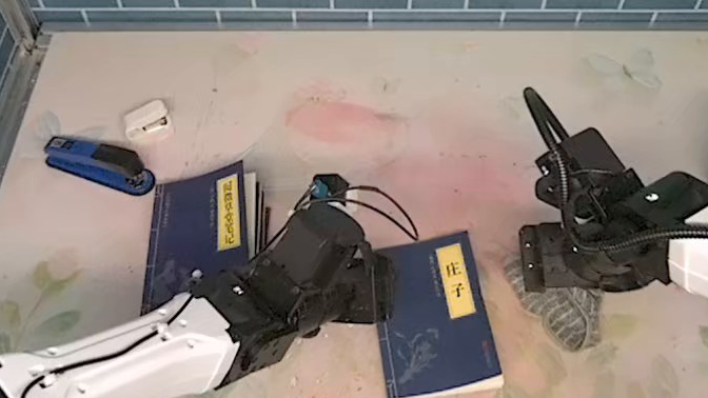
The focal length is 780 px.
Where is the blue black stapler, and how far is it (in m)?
(118, 166), 1.020 m
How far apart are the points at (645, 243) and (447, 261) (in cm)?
37.5
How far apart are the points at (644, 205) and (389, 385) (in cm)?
39.9
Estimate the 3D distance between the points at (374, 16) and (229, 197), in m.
0.45
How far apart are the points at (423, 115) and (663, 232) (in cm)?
56.1
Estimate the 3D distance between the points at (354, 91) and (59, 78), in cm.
45.1
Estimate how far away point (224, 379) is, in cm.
60.2
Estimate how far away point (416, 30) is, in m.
1.27
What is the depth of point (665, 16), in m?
1.26
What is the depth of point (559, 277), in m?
0.77
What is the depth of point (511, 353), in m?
0.90
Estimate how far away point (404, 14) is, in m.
1.26
